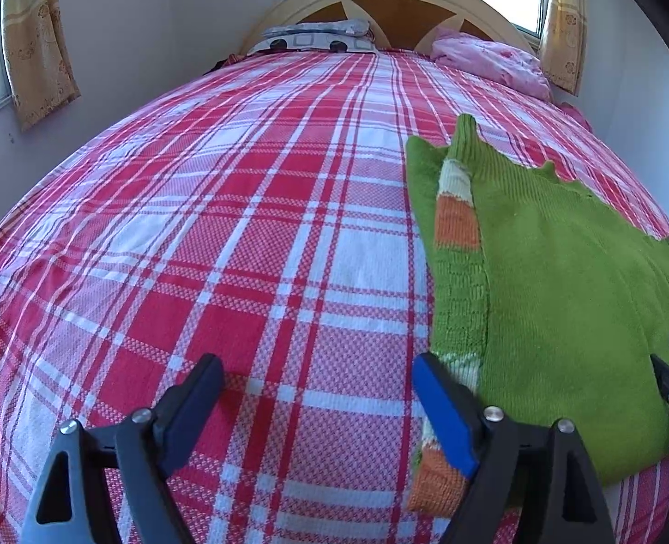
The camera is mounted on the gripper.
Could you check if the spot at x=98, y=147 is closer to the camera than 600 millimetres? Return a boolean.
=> true
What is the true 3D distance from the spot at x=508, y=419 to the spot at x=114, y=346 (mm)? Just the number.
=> 175
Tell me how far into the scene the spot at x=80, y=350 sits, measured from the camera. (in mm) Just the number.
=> 105
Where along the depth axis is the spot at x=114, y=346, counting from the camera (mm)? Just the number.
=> 111
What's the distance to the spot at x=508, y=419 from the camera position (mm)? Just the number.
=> 65
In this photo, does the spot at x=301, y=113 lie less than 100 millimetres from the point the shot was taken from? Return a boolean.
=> false
